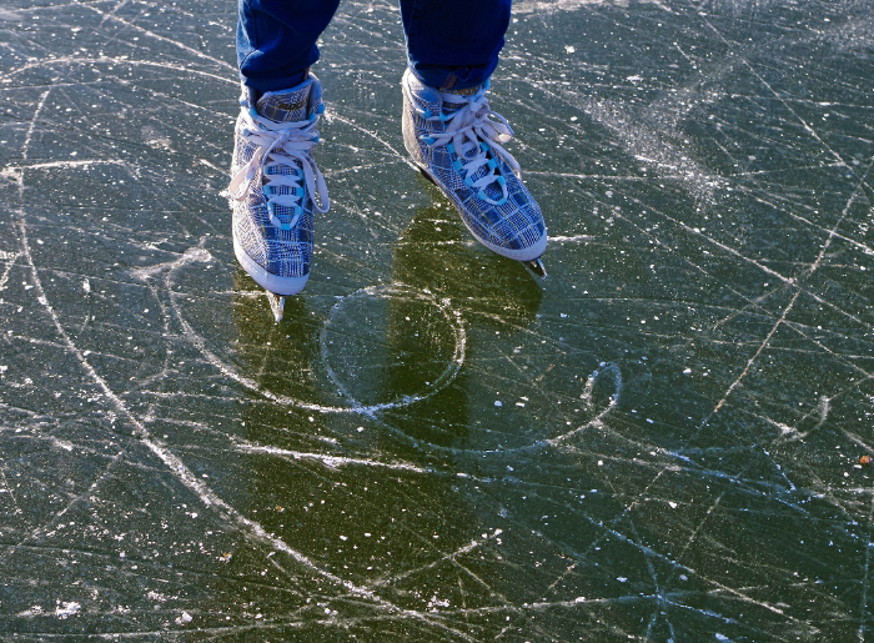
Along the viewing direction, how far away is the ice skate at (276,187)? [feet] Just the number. 5.4
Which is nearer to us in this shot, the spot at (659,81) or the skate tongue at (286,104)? skate tongue at (286,104)
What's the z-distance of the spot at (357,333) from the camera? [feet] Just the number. 5.2
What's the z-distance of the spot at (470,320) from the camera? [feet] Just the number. 5.3
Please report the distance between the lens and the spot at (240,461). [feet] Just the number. 4.7
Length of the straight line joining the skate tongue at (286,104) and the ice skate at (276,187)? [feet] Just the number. 0.3
